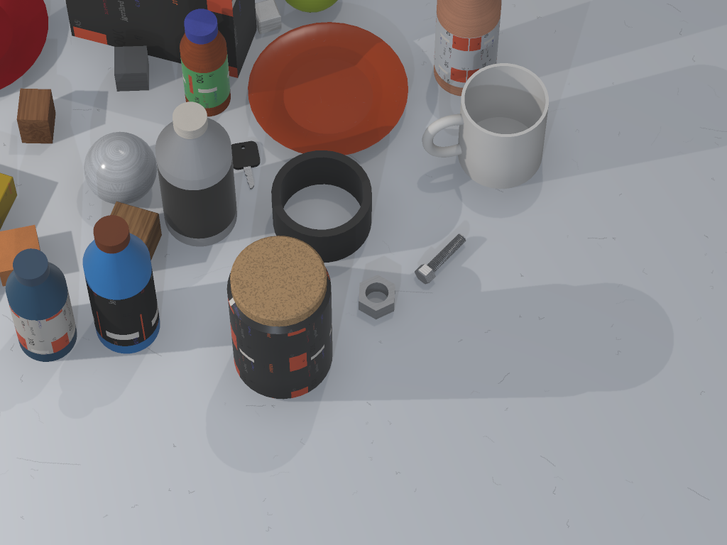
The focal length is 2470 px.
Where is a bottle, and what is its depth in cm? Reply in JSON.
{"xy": [40, 306], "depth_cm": 212.4}
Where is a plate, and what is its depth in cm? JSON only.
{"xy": [328, 89], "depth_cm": 234.3}
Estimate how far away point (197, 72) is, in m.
2.268
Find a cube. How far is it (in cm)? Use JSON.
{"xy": [131, 68], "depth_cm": 232.2}
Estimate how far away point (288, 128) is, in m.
2.315
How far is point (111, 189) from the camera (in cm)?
224.0
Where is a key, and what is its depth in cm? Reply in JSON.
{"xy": [246, 158], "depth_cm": 230.6}
